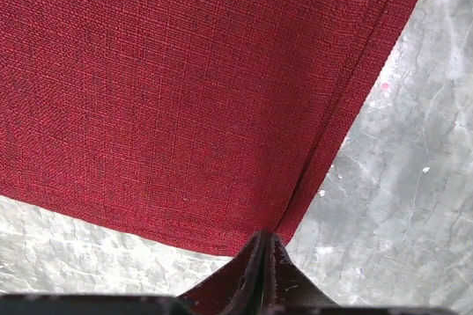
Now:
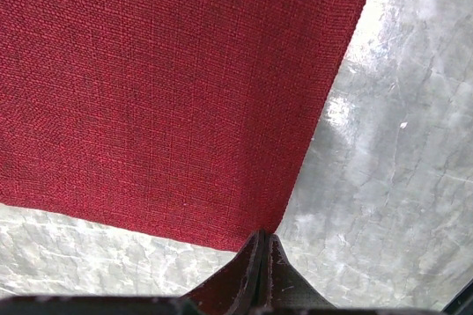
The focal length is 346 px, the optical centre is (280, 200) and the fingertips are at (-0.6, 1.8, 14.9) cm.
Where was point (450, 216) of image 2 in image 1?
[462, 255]
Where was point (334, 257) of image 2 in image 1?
[348, 288]
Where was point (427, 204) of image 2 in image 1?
[441, 243]
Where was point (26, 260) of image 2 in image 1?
[46, 275]
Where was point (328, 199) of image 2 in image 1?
[348, 233]
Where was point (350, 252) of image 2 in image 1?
[364, 284]
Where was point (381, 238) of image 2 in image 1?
[396, 272]
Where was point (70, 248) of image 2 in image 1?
[92, 266]
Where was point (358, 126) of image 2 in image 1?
[384, 168]
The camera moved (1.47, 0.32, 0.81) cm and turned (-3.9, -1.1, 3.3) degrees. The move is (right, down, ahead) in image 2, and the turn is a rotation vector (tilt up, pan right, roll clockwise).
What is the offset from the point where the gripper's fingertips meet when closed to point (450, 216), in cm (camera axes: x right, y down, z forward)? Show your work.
Same point in image 1: (462, 255)
Lens distortion: small
Without the rotation = (462, 255) rotated by (3.9, 1.1, -3.3) degrees = (471, 221)
Shift in x = 471 - 450 = 21 px
Pixels from centre = 471 - 280 = 191 px
Depth = (focal length × move right - pixels from centre × move ahead) / shift = (346 × 1.47 - 191 × 0.81) / 21 = (508.62 - 154.71) / 21 = 353.91 / 21 = 16.9 cm
Right of the camera = (x - centre x) × depth / focal length = (450 - 280) × 16.9 / 346 = 8.3 cm
Down from the camera = (y - centre y) × depth / focal length = (216 - 200) × 16.9 / 346 = 0.8 cm
From the fingertips = (right, down, depth) - fingertips = (8.3, 0.8, 16.9) - (-0.6, 1.8, 14.9) = (8.9, -1.0, 2.0) cm
Is that point where the fingertips would close? no
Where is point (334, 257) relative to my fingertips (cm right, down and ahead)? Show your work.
Same point in image 1: (348, 288)
Lens distortion: small
Without the rotation = (348, 288) rotated by (3.9, 1.1, -3.3) degrees = (358, 259)
Shift in x = 358 - 334 = 24 px
Pixels from centre = 358 - 280 = 78 px
Depth = (focal length × move right - pixels from centre × move ahead) / shift = (346 × 1.47 - 78 × 0.81) / 24 = (508.62 - 63.18) / 24 = 445.44 / 24 = 18.6 cm
Right of the camera = (x - centre x) × depth / focal length = (334 - 280) × 18.6 / 346 = 2.9 cm
Down from the camera = (y - centre y) × depth / focal length = (257 - 200) × 18.6 / 346 = 3.1 cm
From the fingertips = (right, down, depth) - fingertips = (2.9, 3.1, 18.6) - (-0.6, 1.8, 14.9) = (3.5, 1.3, 3.7) cm
Is that point where the fingertips would close? no
